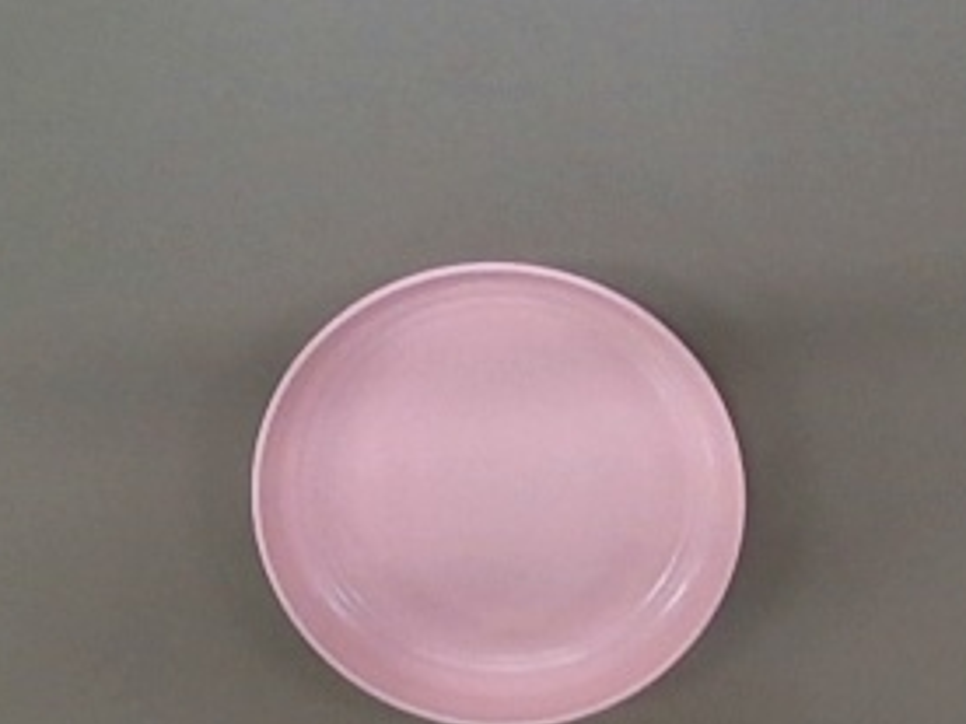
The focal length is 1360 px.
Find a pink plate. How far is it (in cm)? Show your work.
Location: (498, 494)
Endpoints: (253, 496), (747, 496)
Size in pixels = 747 - 253 = 494 px
True size ≈ 19.9 cm
Depth = focal length × true size / size in pixels = 1360 × 19.9 / 494 = 54.8 cm
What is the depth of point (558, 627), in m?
0.59
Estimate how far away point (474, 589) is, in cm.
58.3
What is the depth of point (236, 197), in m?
0.53
